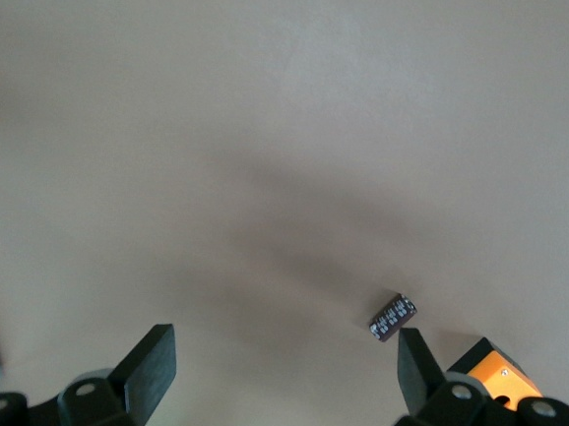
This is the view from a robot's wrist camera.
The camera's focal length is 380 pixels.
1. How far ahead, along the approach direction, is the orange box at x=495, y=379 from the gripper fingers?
10.7 inches
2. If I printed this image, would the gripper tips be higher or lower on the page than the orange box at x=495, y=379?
higher
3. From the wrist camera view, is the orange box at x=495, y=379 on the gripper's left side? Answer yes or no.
no
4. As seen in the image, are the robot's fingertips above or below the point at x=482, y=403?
above
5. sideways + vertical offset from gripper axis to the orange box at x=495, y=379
9.2 inches right; 7.6 inches down
